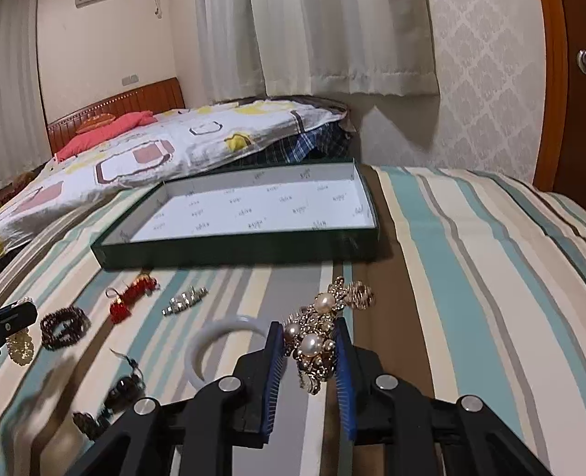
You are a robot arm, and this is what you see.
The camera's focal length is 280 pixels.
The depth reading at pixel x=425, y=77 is 67.9 cm.
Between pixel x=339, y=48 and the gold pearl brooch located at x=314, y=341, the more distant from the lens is pixel x=339, y=48.
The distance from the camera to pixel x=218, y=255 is 26.8 cm.
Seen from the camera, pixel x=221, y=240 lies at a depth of 25.7 cm.
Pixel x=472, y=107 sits 63.6 cm from the camera.
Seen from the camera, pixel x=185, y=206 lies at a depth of 42.2 cm.
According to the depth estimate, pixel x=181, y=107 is 245.0 cm from the camera.
